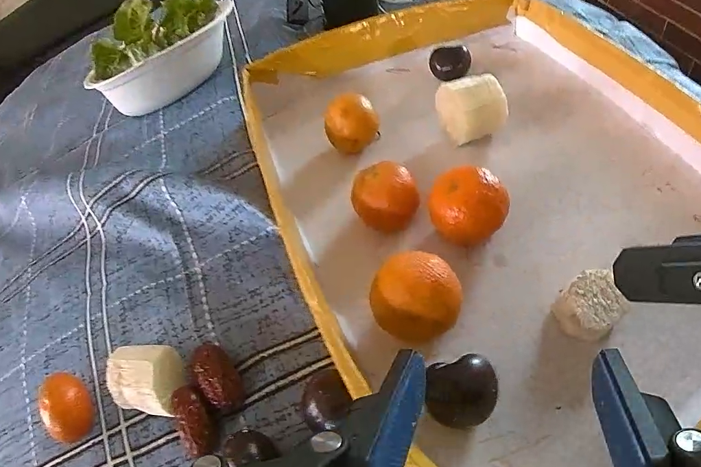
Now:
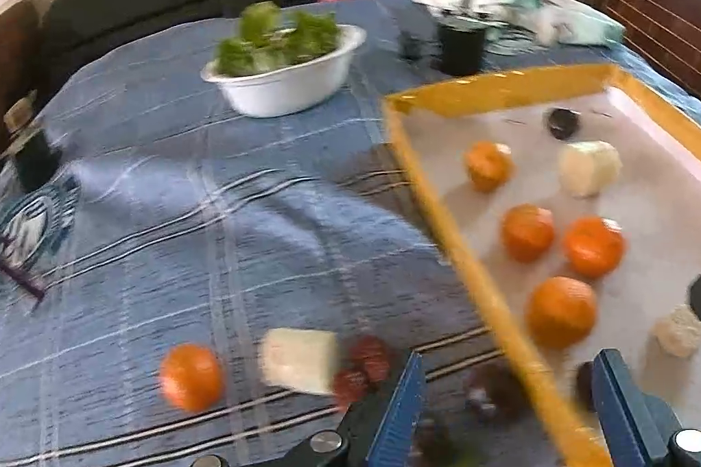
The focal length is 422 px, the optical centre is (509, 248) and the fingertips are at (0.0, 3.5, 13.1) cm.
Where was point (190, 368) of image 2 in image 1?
[58, 398]
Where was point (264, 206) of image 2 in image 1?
[127, 211]
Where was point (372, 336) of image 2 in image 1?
[213, 344]
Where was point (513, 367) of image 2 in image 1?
[341, 374]
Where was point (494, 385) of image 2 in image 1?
[335, 396]
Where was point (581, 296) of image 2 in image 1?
[432, 274]
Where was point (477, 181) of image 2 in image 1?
[336, 143]
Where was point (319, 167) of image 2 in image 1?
[188, 158]
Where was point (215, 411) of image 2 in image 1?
[92, 439]
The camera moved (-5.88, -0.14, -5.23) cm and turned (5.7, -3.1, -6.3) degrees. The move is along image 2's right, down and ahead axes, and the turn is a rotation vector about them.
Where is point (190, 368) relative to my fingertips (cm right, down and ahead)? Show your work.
In image 1: (58, 398)
Lens distortion: too large to triangulate
Estimated depth ~ 15.7 cm
Right of the camera ~ -15.6 cm
Down from the camera ~ 5.8 cm
From the fingertips = (right, down, depth) - fingertips = (-15.6, 5.8, 15.7) - (0.0, 3.5, 13.1) = (-15.6, 2.3, 2.6) cm
Is that point where the fingertips would close? no
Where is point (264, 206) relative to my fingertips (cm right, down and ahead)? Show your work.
In image 1: (127, 211)
Lens distortion: too large to triangulate
Estimated depth ~ 24.5 cm
Right of the camera ~ -16.2 cm
Down from the camera ~ -2.8 cm
From the fingertips = (right, down, depth) - fingertips = (-16.2, -2.8, 24.5) - (0.0, 3.5, 13.1) = (-16.2, -6.3, 11.4) cm
Is that point where the fingertips would close? no
